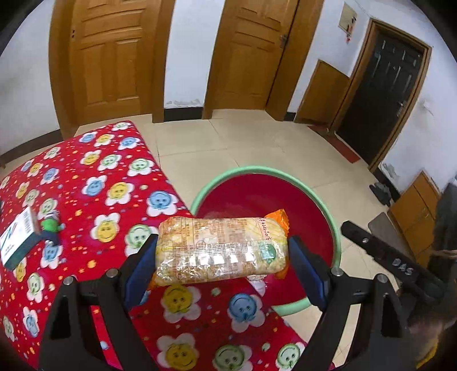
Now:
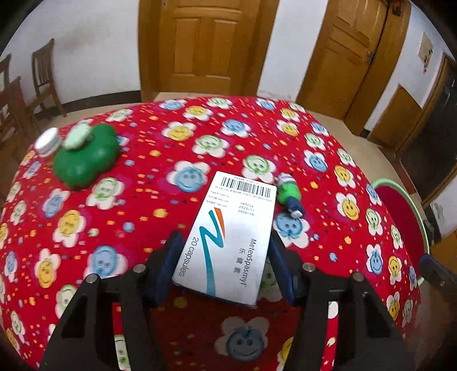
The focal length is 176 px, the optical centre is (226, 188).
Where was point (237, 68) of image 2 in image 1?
[144, 86]
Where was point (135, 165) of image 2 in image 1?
[3, 222]
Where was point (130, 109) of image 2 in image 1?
[10, 175]
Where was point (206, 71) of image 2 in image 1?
[116, 95]
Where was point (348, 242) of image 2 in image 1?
[91, 265]
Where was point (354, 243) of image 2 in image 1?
[96, 266]
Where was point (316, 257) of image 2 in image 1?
[60, 277]
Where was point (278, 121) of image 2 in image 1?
[86, 153]
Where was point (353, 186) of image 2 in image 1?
[125, 201]
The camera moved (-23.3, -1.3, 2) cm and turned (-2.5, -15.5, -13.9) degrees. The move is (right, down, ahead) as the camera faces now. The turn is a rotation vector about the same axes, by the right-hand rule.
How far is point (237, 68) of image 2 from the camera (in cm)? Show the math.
Same point in image 1: (144, 86)
Lens distortion: too large to triangulate
Depth: about 127.0 cm
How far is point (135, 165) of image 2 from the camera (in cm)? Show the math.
Same point in image 1: (3, 222)
Lens distortion: too large to triangulate
Depth: about 16.3 cm
